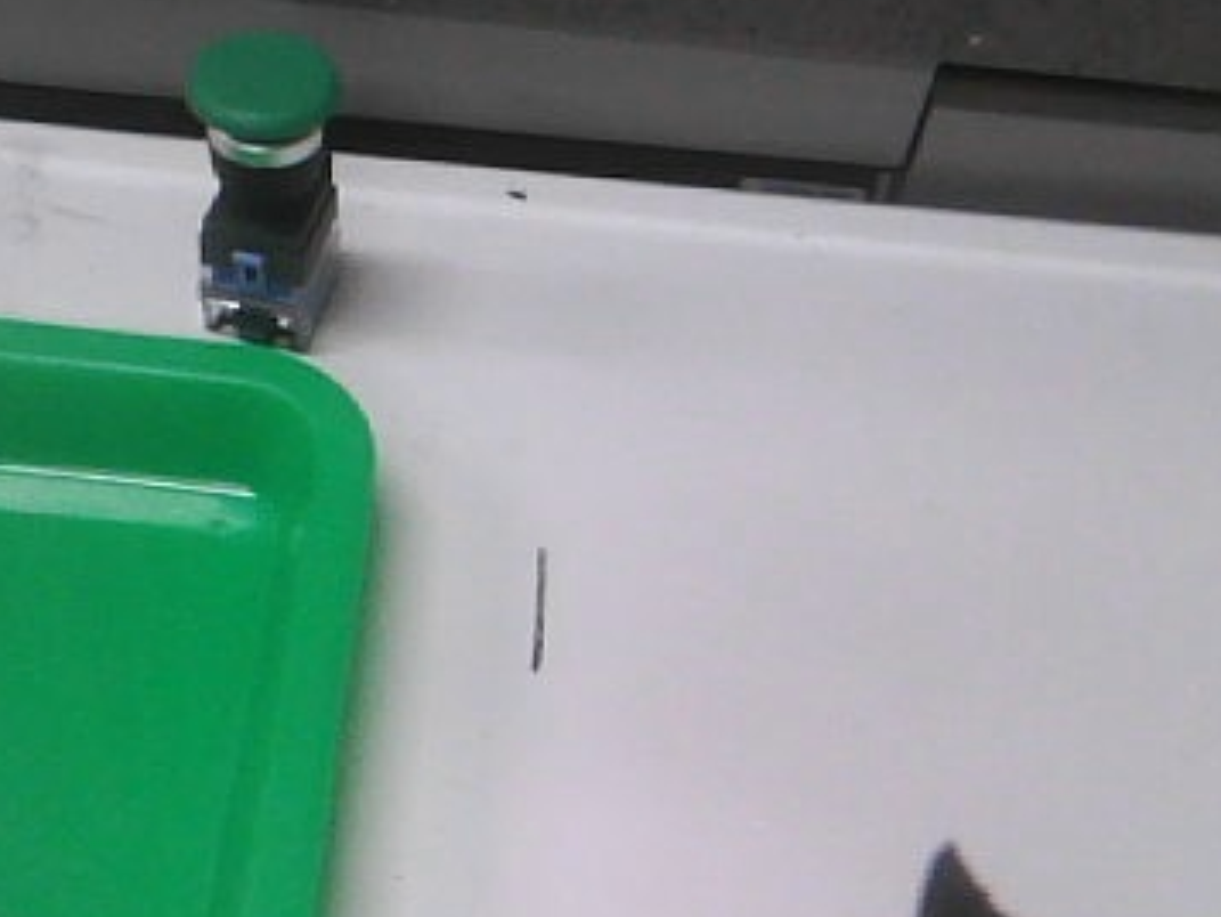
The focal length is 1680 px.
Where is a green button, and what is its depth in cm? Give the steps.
Location: (261, 83)
Endpoints: (189, 87), (336, 87)
Span in pixels = 336 − 189 = 147 px
Physical span ≈ 3.6 cm
Depth = focal length × physical span ÷ span in pixels = 1680 × 3.6 ÷ 147 = 41.1 cm
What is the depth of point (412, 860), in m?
0.369
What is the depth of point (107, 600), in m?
0.406
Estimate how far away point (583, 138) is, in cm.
51.7
